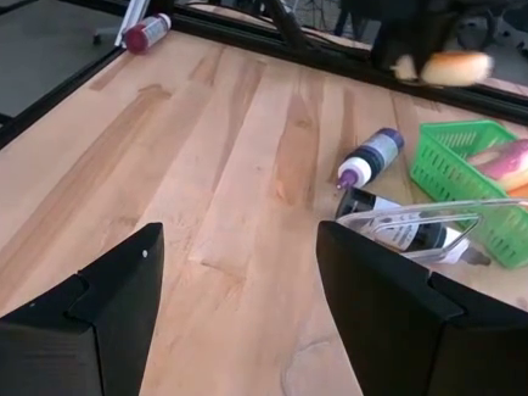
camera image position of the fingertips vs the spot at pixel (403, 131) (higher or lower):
Lower.
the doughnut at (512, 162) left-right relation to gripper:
Right.
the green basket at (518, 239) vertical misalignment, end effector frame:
Down 97 millimeters.
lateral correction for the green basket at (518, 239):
Right.
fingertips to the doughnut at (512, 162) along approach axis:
223 millimeters.
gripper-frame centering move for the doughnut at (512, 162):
Right 247 millimeters, down 53 millimeters.
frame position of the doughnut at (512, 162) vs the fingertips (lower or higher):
Higher.
